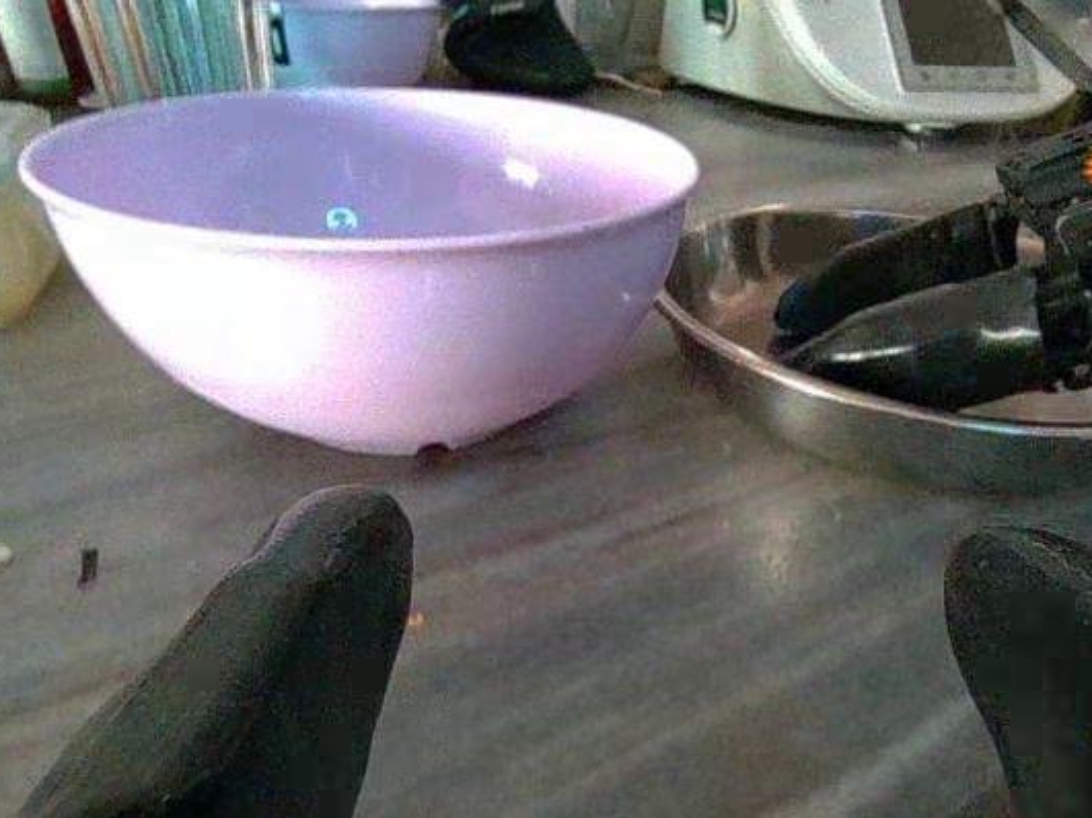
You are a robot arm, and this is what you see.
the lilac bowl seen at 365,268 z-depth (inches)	5.5
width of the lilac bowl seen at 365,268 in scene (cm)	11.5
